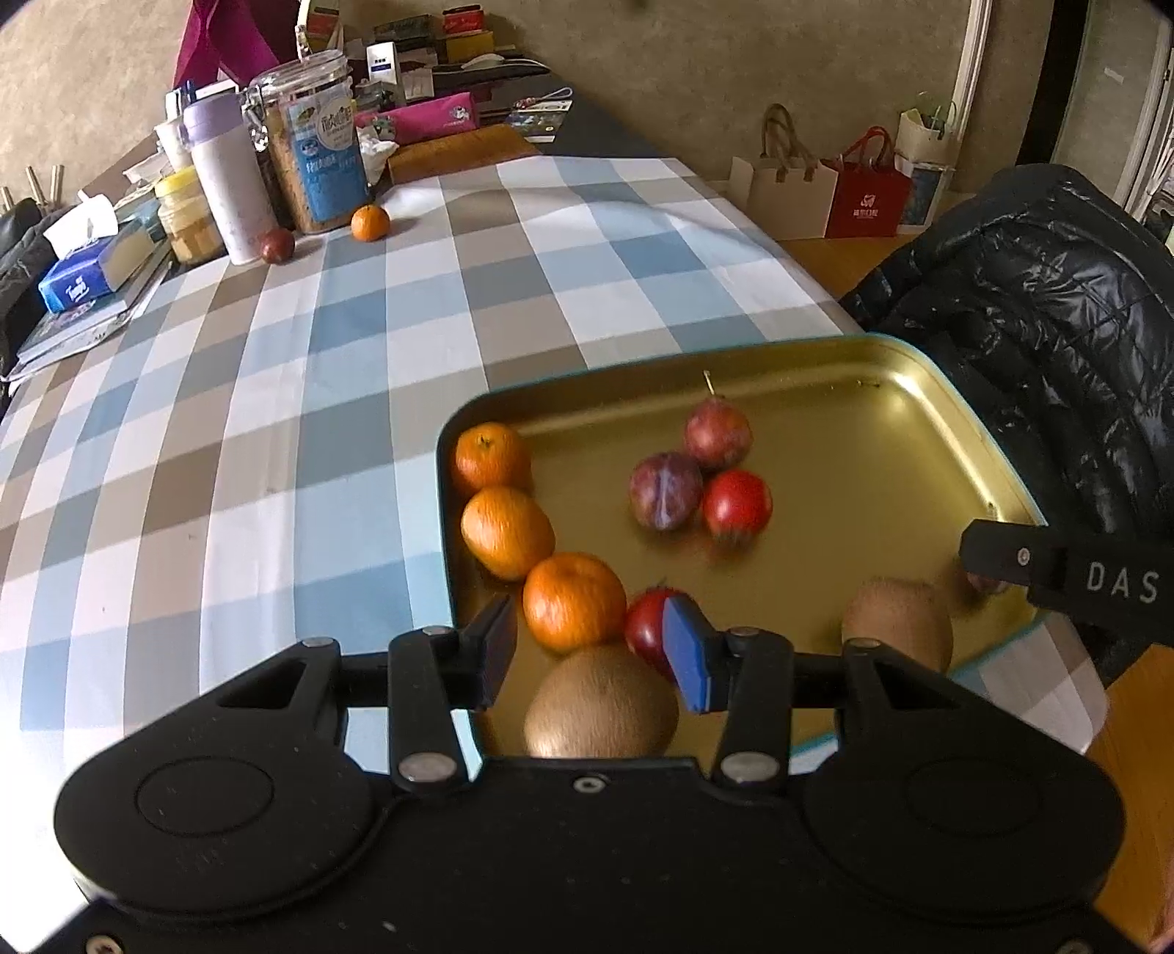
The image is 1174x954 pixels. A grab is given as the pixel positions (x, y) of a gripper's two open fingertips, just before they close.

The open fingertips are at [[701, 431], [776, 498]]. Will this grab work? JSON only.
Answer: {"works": false, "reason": "slips"}

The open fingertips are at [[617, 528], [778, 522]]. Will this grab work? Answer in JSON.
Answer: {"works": true}

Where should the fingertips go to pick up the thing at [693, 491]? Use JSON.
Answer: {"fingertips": [[612, 505], [780, 515]]}

